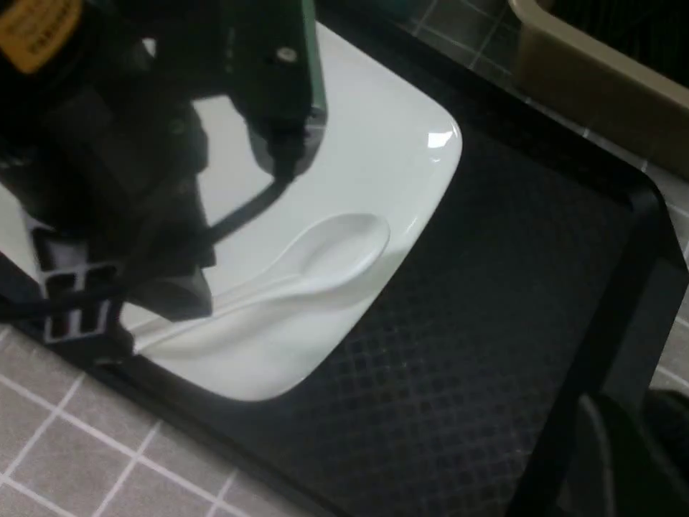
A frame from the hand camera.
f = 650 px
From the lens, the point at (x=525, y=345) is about 40 centimeters away.
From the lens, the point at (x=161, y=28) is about 22 centimeters away.
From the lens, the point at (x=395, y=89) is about 43 centimeters away.
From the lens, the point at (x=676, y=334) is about 42 centimeters away.
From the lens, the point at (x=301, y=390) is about 37 centimeters away.
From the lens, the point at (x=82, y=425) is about 35 centimeters away.
